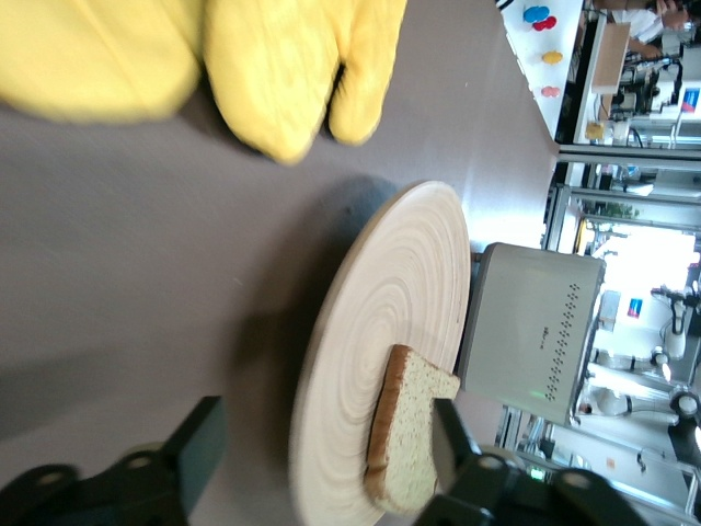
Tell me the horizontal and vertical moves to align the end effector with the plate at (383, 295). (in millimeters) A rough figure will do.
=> 32 mm right and 29 mm up
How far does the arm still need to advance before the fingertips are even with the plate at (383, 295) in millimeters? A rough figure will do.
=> 154 mm
